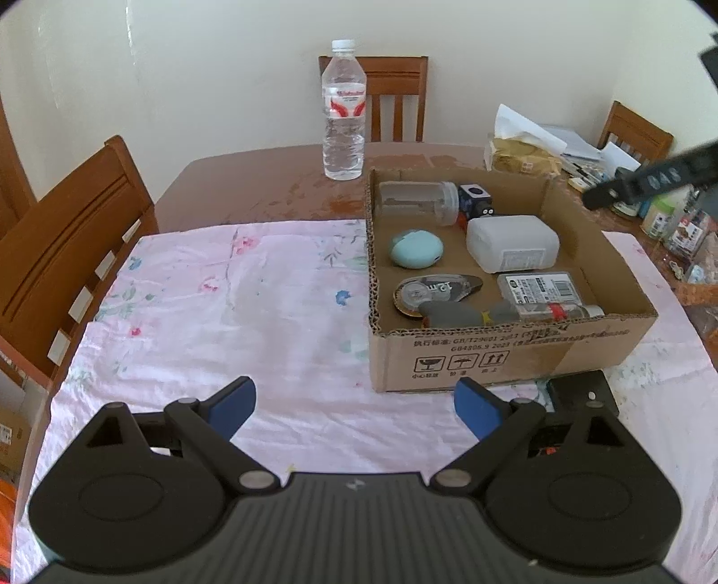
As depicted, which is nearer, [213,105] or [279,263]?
[279,263]

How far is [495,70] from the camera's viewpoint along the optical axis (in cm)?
99.4

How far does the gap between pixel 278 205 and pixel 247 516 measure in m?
0.450

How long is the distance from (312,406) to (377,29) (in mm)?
1233

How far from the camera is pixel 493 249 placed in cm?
29.6

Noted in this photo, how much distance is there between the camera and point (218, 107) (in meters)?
1.056

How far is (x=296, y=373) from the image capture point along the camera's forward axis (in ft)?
0.871

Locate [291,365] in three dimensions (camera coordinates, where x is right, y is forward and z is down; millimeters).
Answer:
(-53, 271, 52)

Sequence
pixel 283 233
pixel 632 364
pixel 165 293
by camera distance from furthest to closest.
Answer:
pixel 283 233, pixel 165 293, pixel 632 364

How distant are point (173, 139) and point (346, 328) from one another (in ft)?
4.300

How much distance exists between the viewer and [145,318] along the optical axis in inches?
11.99

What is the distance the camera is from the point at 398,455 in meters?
0.219

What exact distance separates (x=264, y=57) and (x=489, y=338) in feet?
4.072

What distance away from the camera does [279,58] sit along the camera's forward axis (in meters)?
0.951

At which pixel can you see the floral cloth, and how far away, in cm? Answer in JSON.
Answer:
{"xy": [216, 306], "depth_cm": 31.4}

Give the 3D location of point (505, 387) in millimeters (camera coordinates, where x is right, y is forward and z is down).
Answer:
(124, 251, 71)

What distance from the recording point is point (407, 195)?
1.171 ft

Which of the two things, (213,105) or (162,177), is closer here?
(213,105)
